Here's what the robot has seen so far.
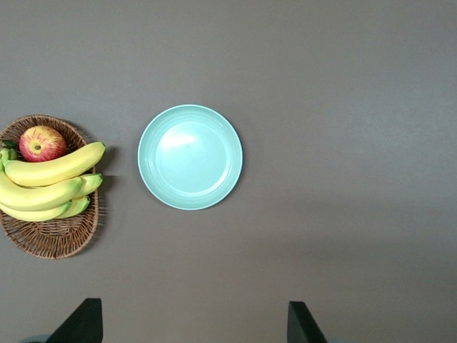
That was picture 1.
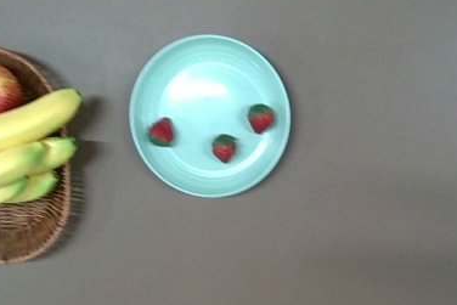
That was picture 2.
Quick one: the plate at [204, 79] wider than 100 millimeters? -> Yes.
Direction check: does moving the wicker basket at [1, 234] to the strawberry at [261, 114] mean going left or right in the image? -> Right.
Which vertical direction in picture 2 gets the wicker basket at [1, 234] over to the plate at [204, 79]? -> Up.
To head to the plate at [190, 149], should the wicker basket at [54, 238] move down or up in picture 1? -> Up.
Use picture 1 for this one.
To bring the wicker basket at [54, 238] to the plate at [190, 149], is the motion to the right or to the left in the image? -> Right.
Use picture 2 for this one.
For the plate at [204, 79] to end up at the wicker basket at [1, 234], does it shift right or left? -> Left.
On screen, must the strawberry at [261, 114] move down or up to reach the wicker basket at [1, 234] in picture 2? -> Down.
